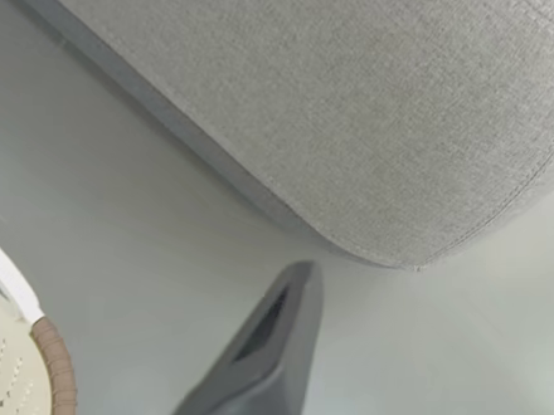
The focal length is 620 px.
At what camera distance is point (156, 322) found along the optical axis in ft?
1.441

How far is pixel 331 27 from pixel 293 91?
0.047 metres

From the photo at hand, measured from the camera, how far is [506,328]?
532 mm

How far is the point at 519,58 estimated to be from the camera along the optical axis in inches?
10.68

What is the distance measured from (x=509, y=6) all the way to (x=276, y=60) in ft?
0.402

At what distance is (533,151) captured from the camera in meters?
0.297

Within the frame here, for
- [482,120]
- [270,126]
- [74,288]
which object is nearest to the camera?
[482,120]

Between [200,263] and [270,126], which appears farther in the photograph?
[200,263]

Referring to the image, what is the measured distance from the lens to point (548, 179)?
1.055ft

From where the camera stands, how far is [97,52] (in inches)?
17.51

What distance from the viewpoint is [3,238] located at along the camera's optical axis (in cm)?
43.5

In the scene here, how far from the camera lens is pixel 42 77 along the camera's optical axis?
497mm

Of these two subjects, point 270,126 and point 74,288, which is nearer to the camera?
point 270,126

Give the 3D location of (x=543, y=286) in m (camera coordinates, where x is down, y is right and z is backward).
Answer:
(0.078, 0.262, -0.572)

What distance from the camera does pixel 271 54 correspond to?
13.09 inches

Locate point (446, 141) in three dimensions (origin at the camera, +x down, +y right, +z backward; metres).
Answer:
(-0.034, 0.084, -0.303)

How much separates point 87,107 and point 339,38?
256 mm

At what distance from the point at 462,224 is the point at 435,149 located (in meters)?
0.060

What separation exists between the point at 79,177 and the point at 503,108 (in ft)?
1.002

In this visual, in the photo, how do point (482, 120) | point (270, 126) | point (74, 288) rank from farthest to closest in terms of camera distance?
point (74, 288) > point (270, 126) > point (482, 120)

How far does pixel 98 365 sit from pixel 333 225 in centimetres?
17.2

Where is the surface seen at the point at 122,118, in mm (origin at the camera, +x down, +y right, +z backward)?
(-66, -112, -505)
